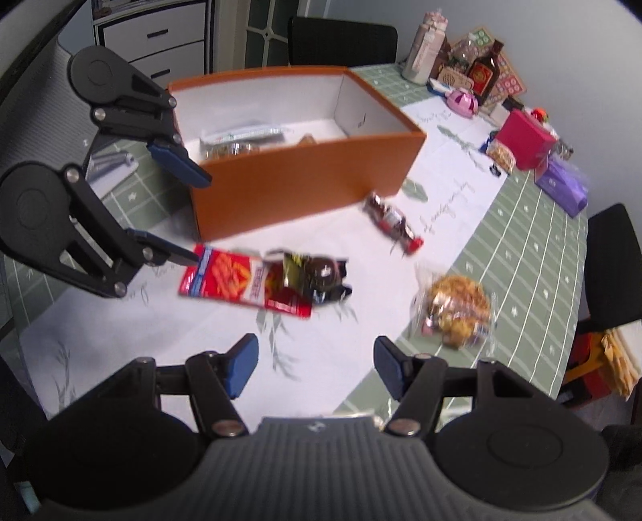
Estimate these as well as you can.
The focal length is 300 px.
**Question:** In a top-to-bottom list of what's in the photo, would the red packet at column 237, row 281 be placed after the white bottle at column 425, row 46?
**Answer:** yes

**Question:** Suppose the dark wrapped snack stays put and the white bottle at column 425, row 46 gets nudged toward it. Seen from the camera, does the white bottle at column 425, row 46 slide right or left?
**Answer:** left

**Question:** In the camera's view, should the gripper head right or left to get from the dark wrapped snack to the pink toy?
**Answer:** right

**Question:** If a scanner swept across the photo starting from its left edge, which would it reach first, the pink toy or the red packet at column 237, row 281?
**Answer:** the red packet

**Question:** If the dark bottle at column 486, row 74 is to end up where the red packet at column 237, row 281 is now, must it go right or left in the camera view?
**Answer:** left

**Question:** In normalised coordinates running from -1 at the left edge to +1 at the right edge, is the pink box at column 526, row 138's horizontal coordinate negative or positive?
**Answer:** positive

